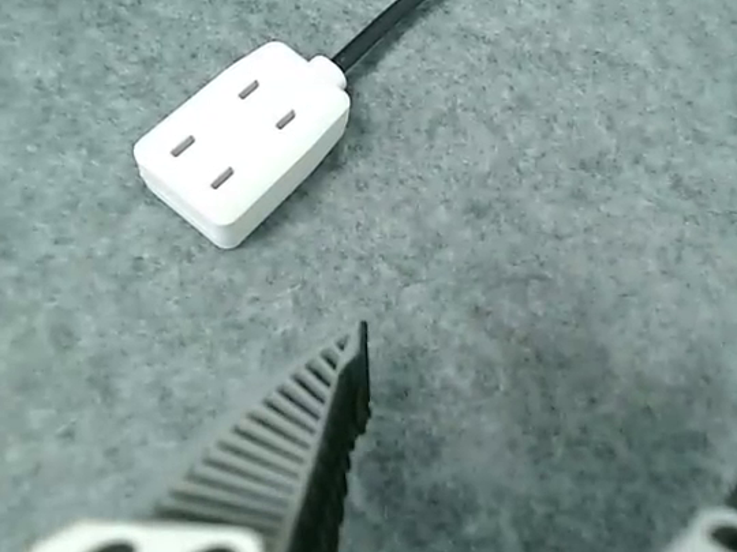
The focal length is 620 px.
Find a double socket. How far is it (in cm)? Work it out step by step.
Pixel: (244, 138)
Edges: (174, 207), (324, 57)
Apparent span = sqrt((324 - 174)^2 + (207 - 57)^2) = 212 px
Actual span: about 4.7 cm
Distance from the camera = focal length * actual span / apparent span = 620 * 4.7 / 212 = 13.7 cm
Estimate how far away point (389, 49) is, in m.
0.159
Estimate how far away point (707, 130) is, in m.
0.175
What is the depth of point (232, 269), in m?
0.135
